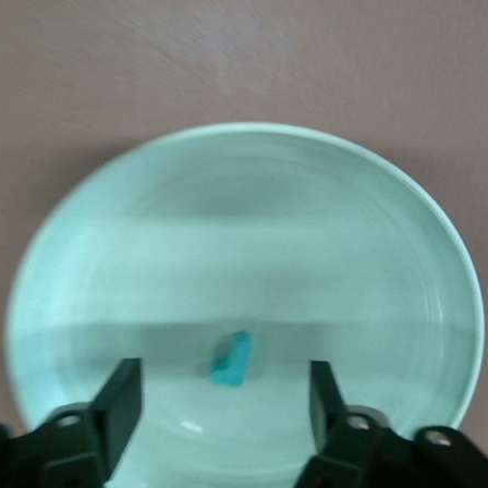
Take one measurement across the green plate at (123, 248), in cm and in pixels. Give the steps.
Actual size ≈ 19.1 cm
Edge pixels: (9, 305), (482, 305)
Size in the image = 482 - 9 = 473 px
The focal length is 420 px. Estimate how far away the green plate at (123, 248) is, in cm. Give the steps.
Distance = focal length · actual size / size in the image = 420 · 19.1 / 473 = 17.0 cm
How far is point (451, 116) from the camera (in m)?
0.179
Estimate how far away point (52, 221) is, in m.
0.158
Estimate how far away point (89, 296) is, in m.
0.187
